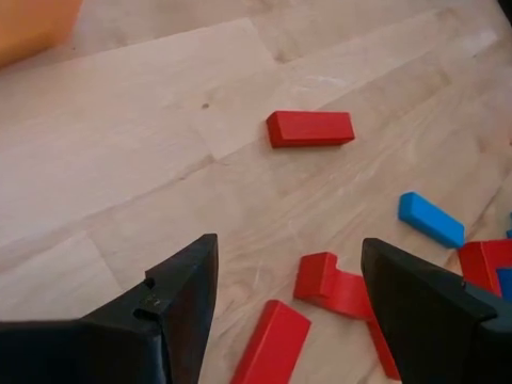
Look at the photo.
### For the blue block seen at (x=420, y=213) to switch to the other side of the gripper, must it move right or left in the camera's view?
Left

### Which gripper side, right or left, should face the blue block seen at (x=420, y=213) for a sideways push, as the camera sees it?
Right

